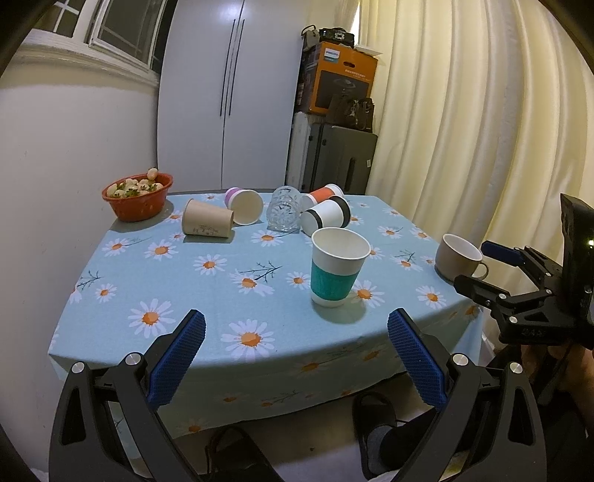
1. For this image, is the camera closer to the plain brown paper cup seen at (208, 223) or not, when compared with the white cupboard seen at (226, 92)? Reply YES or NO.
YES
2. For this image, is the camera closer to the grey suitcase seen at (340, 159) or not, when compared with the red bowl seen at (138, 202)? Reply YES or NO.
NO
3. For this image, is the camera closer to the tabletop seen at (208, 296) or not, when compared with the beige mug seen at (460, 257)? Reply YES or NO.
YES
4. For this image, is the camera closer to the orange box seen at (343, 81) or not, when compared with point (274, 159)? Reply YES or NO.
YES
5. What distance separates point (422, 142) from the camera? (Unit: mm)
about 1016 millimetres
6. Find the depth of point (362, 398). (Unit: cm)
about 53.6 centimetres
